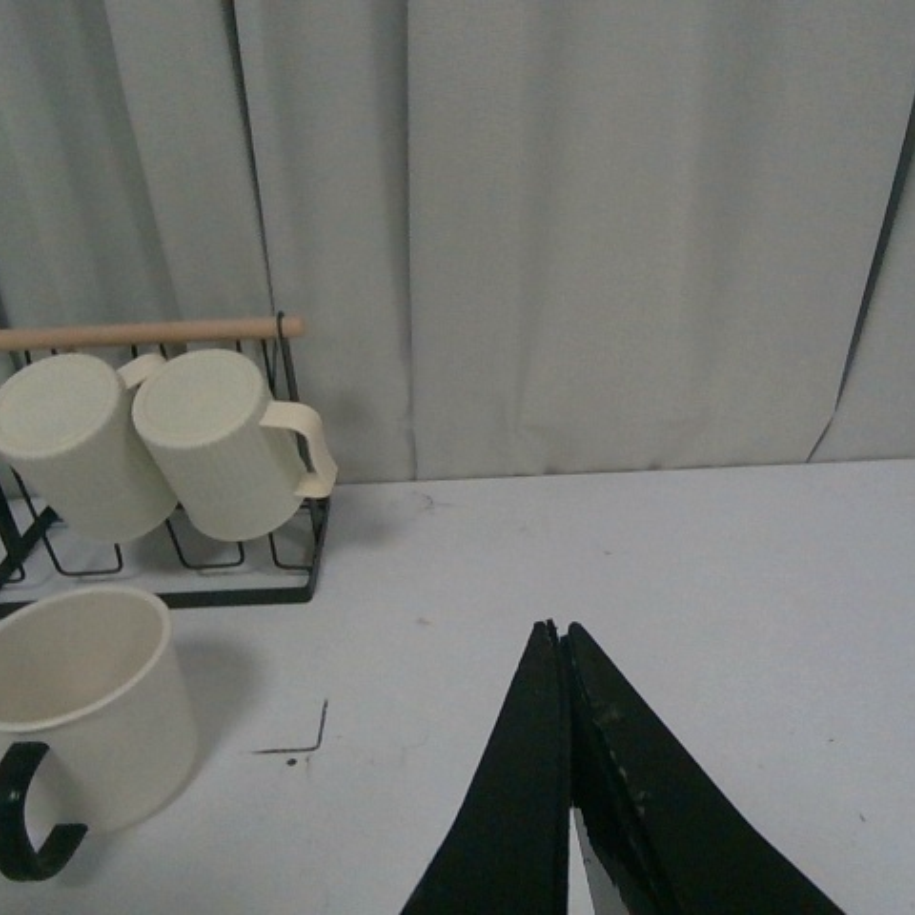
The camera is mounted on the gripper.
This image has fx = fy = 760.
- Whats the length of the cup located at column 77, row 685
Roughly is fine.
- Approximately 12 centimeters.
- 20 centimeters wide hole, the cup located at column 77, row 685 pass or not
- Yes.
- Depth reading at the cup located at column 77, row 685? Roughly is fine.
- Approximately 40 centimeters.
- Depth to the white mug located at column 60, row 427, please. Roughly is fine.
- Approximately 41 centimeters.
